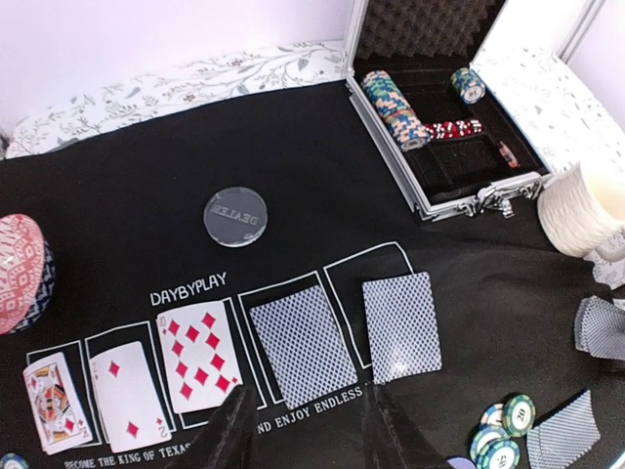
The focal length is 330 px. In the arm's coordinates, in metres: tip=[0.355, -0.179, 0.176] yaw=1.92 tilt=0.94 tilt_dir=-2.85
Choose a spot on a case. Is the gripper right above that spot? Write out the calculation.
Case: pixel (415, 39)
Going straight down, the gripper lands at: (295, 395)
Error right in the image ≈ 0.141 m
Error up in the image ≈ 0.382 m
Image right, in the arm's axes = (cos(yaw), sin(yaw)) = (cos(1.92), sin(1.92)) = (-0.342, 0.940)
Image up, in the arm's axes = (-sin(yaw), cos(yaw)) = (-0.940, -0.342)
Move = error right · image right + error up · image up = 0.141 · (-0.342, 0.940) + 0.382 · (-0.940, -0.342) = (-0.407, 0.002) m
New position = tip + move = (0.355, -0.179) + (-0.407, 0.002) = (-0.052, -0.177) m
Distance to move = √((-0.407)² + 0.002²) = 0.407 m
Lined up (within 0.02 m)? 0.407 ≥ 0.02, so no
